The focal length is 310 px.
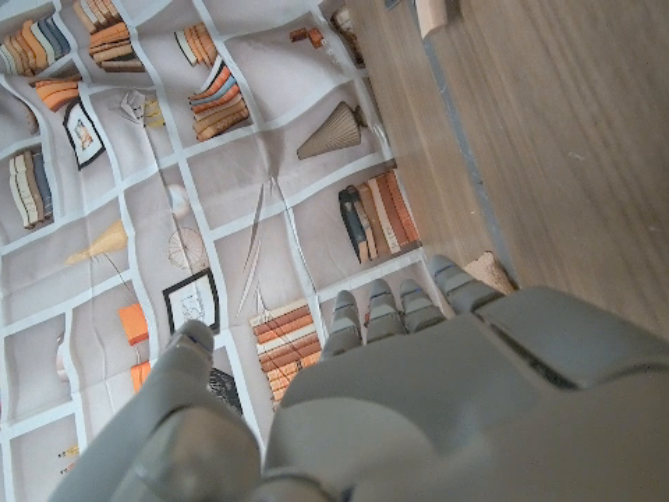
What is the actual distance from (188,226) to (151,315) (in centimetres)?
16.1

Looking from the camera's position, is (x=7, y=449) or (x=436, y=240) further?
(x=7, y=449)

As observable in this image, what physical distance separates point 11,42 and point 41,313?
0.601 m

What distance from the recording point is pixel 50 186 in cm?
63.6

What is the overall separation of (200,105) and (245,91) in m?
0.092

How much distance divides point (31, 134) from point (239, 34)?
0.499 meters

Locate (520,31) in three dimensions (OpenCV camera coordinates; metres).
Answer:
(0.093, -0.101, 0.159)

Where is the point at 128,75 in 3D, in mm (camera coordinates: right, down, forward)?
(-434, -338, 656)

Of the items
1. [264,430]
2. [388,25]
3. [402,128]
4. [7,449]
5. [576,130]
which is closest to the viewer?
[576,130]

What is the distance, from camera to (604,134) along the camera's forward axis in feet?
0.418

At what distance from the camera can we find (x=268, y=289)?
52.7cm

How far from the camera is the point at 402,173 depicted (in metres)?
0.499

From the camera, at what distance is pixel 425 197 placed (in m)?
0.406

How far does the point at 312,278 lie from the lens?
52.1cm

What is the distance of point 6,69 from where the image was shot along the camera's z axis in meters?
0.708

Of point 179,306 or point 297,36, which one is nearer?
point 179,306

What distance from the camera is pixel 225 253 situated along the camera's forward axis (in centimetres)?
55.2

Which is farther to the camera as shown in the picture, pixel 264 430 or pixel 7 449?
pixel 7 449

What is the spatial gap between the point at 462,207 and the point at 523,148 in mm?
116

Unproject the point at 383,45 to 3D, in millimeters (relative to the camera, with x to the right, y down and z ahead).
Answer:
(63, -244, 408)

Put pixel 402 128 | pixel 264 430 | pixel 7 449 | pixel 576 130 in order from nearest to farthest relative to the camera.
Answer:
pixel 576 130, pixel 402 128, pixel 264 430, pixel 7 449

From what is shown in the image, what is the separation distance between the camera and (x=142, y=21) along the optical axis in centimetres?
68.2

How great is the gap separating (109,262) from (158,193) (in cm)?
15.1
